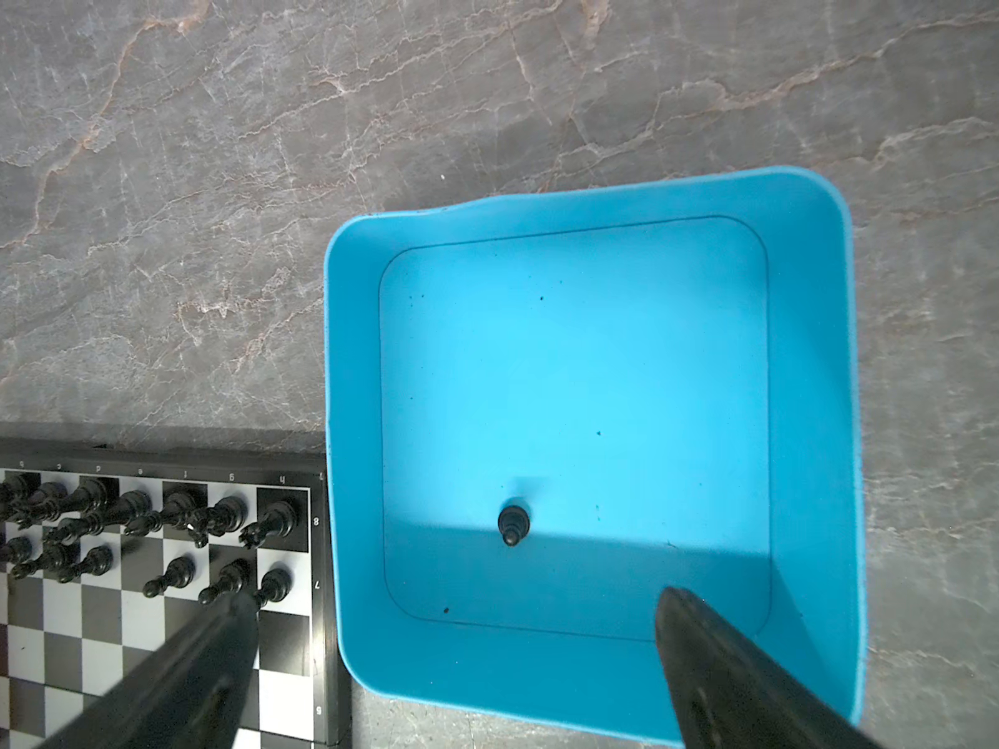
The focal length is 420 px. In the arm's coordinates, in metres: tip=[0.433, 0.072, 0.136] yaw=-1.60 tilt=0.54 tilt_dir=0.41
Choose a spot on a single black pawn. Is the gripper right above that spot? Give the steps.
Single black pawn: at (512, 522)
Going straight down, the gripper lands at: (510, 483)
Error right in the image ≈ 0.002 m
Error up in the image ≈ -0.015 m
Image right, in the arm's axes = (cos(yaw), sin(yaw)) = (cos(-1.60), sin(-1.60)) = (-0.029, -1.000)
Image up, in the arm's axes = (-sin(yaw), cos(yaw)) = (1.000, -0.029)
Move = error right * image right + error up * image up = 0.002 * (-0.029, -1.000) + (-0.015) * (1.000, -0.029) = (-0.015, -0.002) m
New position = tip + move = (0.433, 0.072) + (-0.015, -0.002) = (0.418, 0.070) m
Distance to move = sqrt((-0.015)^2 + (-0.002)^2) = 0.015 m
Lined up (within 0.02 m)? 0.015 < 0.02, so yes
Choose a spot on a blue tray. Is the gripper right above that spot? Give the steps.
Blue tray: at (808, 389)
Going straight down, the gripper lands at: (510, 483)
Error right in the image ≈ 0.114 m
Error up in the image ≈ 0.044 m
Image right, in the arm's axes = (cos(yaw), sin(yaw)) = (cos(-1.60), sin(-1.60)) = (-0.029, -1.000)
Image up, in the arm's axes = (-sin(yaw), cos(yaw)) = (1.000, -0.029)
Move = error right * image right + error up * image up = 0.114 * (-0.029, -1.000) + 0.044 * (1.000, -0.029) = (0.041, -0.115) m
New position = tip + move = (0.433, 0.072) + (0.041, -0.115) = (0.474, -0.043) m
Distance to move = sqrt(0.041^2 + (-0.115)^2) = 0.122 m
Lined up (within 0.02 m)? 0.122 >= 0.02, so no
